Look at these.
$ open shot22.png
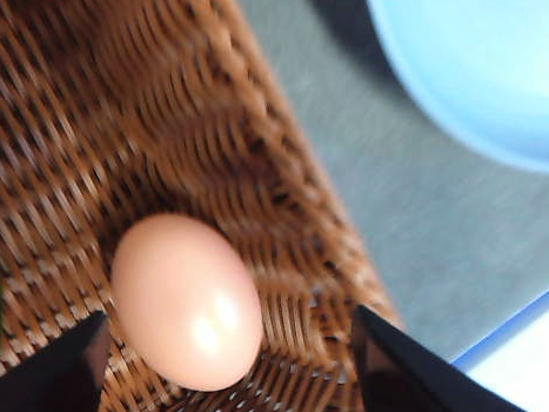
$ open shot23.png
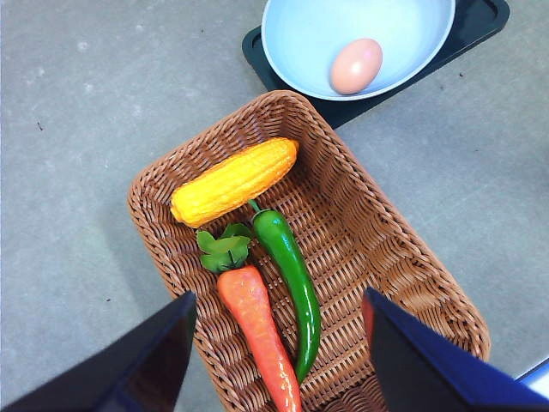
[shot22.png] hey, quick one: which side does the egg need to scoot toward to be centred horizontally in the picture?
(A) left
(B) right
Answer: (B)
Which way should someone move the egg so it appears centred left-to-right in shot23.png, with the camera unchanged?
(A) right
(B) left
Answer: (B)
